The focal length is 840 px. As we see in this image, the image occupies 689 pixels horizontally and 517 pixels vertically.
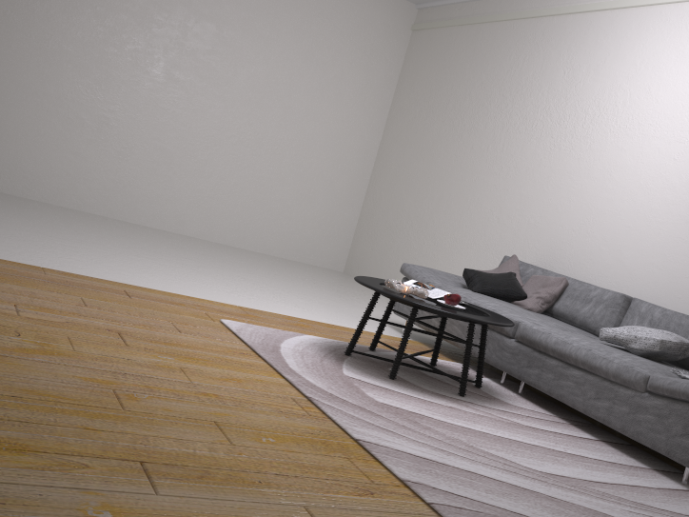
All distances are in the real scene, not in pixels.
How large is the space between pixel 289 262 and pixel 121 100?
2.42 metres

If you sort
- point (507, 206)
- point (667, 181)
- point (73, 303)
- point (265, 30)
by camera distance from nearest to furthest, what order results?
point (73, 303) → point (667, 181) → point (507, 206) → point (265, 30)

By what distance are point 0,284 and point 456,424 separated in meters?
2.28

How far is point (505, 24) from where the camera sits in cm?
796

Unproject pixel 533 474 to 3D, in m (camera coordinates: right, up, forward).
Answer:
(0.75, -0.86, 3.35)

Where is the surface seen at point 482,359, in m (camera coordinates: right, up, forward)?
(0.79, -0.58, 4.84)

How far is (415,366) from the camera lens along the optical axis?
4.81 meters

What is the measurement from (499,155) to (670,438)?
4098mm

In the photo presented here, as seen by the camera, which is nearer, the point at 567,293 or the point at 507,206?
the point at 567,293

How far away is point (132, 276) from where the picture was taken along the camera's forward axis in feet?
18.2

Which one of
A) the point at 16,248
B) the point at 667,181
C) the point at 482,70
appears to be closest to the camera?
the point at 16,248

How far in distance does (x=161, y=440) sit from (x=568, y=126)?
509cm

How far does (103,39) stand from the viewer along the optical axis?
327 inches

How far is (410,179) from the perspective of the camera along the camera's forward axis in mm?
8941

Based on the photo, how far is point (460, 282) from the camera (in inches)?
251

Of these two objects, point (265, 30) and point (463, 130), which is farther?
point (265, 30)

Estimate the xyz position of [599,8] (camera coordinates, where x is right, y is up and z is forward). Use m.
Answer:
(2.09, 2.06, 6.74)

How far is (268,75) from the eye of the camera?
906 centimetres

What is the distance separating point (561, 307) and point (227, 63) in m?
4.71

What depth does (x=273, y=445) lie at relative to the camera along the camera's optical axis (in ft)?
9.46

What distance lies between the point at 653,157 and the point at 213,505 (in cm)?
467

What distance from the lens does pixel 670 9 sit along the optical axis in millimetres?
6062

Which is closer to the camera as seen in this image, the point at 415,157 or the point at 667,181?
the point at 667,181
